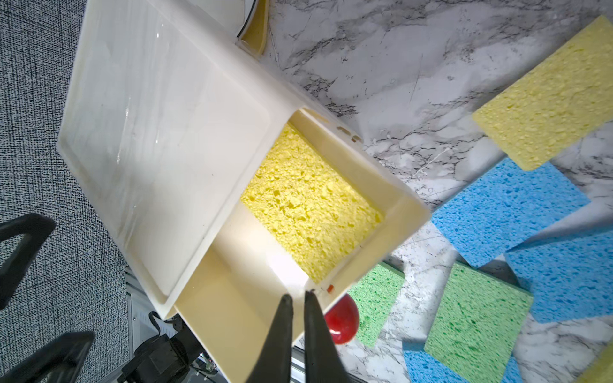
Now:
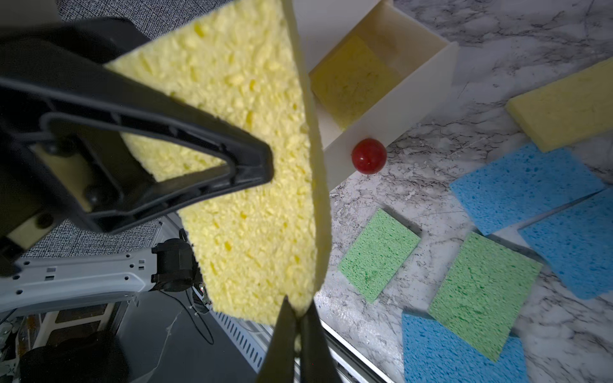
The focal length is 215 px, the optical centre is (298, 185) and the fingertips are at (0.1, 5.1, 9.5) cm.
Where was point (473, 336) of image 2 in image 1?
[471, 373]
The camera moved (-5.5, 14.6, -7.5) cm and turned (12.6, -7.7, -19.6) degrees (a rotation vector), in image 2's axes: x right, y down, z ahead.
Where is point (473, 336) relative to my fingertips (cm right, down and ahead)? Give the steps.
Same point in image 1: (471, 373)
Lens distortion: small
Without the rotation = (471, 373) rotated by (-12.6, 7.7, 19.6) degrees = (473, 603)
Parallax in y = 603 − 336 = 267 px
Pixels from centre = 603 − 185 = 418 px
Depth = (focal length × move down − pixels from centre × move ahead) ÷ parallax = (215 × 14.6 − 418 × (-7.5)) ÷ 267 = (3139 − (-3135)) ÷ 267 = 6274 ÷ 267 = 23.5 cm
Right of the camera ≈ 19.2 cm
Down from the camera ≈ 15.4 cm
From the fingertips = (right, down, depth) − fingertips = (19.2, 15.4, 23.5) − (0.1, 5.1, 9.5) = (19.1, 10.3, 14.0) cm
Between the fingers? no
